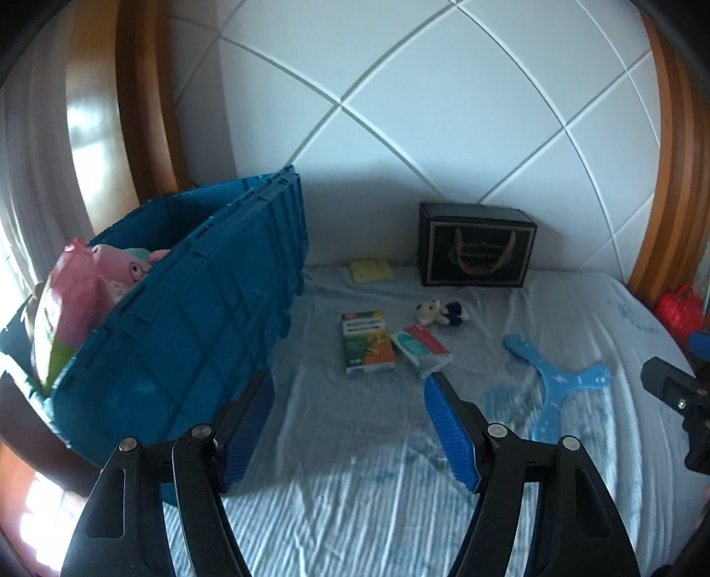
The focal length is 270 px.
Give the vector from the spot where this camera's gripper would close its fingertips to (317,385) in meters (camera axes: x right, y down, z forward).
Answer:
(-0.055, 0.104, 0.316)

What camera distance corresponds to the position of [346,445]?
0.356m

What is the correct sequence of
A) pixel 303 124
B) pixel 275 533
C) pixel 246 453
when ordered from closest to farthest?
1. pixel 246 453
2. pixel 275 533
3. pixel 303 124

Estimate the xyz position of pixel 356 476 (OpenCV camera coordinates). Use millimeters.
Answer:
(9, 234, 315)

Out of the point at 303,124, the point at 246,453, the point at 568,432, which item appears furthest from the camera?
the point at 303,124

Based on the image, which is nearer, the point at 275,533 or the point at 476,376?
the point at 275,533

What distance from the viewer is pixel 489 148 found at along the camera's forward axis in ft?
1.730

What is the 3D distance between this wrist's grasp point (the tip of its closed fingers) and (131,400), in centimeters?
15.0

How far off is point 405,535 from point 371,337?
1.122ft

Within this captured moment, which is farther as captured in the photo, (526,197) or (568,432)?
(526,197)

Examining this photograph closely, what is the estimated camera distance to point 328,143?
1.880ft

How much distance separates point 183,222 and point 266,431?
21.45 inches

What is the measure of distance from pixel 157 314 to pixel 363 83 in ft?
2.028

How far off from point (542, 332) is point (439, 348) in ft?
0.847

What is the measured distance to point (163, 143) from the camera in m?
0.476

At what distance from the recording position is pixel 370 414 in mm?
394

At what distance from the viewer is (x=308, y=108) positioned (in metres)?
0.522

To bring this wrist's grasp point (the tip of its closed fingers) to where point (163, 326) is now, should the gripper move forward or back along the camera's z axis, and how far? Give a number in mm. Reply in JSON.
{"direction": "forward", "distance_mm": 42}

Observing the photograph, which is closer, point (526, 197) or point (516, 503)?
point (516, 503)

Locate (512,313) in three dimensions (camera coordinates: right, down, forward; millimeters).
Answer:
(364, 24, 536)

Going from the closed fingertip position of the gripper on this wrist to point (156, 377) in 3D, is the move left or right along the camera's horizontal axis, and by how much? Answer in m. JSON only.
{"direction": "left", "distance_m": 0.142}

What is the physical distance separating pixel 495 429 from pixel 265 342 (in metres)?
0.319

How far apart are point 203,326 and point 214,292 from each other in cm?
3.5

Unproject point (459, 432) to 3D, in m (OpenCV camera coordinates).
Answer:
(0.036, 0.042, 0.077)

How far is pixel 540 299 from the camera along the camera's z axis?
0.564 meters

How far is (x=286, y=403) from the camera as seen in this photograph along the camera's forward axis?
41.9 centimetres

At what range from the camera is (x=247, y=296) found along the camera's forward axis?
1.012 ft
